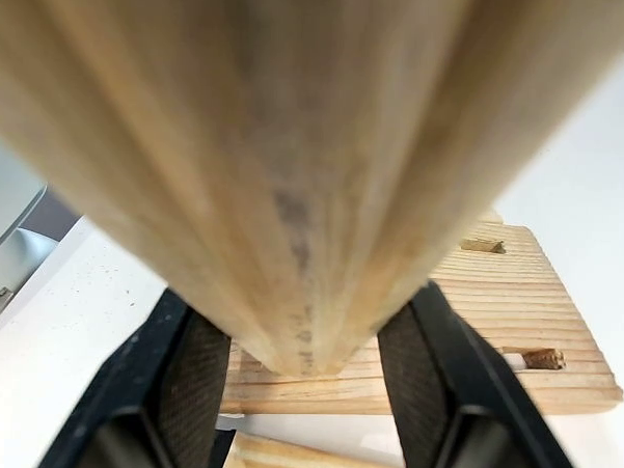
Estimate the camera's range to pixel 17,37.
~3 cm
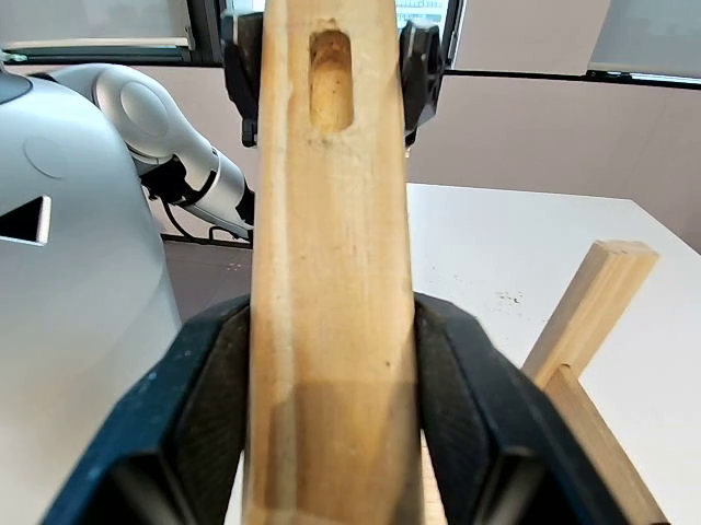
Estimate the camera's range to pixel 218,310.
~8 cm
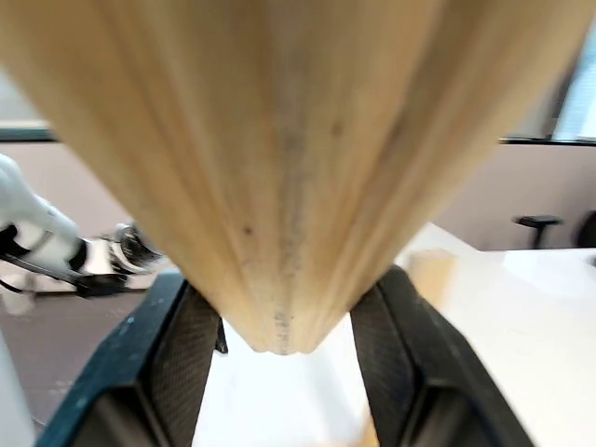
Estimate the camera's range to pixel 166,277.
~7 cm
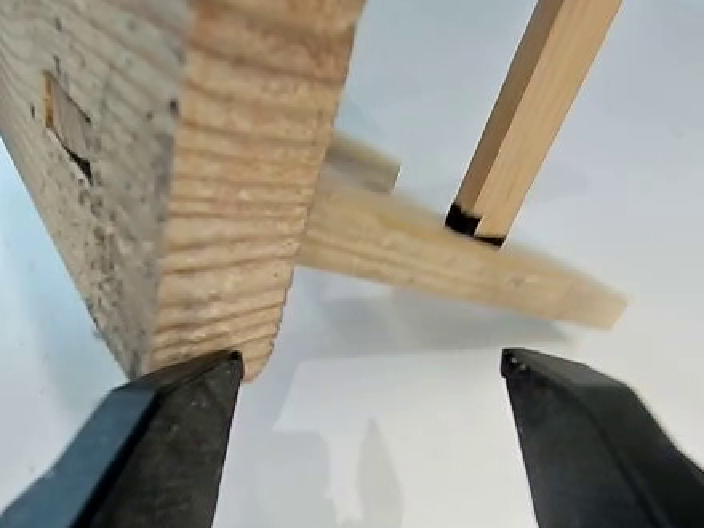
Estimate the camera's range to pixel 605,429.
~6 cm
